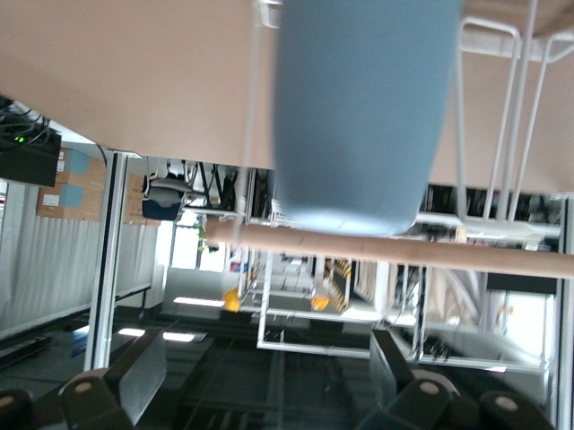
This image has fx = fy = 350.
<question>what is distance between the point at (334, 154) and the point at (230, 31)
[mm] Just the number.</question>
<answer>224</answer>
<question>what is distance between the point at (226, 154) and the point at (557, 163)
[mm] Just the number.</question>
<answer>628</answer>
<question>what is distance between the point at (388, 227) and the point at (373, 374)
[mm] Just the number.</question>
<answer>64</answer>
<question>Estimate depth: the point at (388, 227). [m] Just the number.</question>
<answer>0.135</answer>
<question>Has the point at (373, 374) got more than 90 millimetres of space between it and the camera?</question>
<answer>Yep</answer>
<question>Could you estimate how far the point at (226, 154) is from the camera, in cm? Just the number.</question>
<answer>76.6</answer>
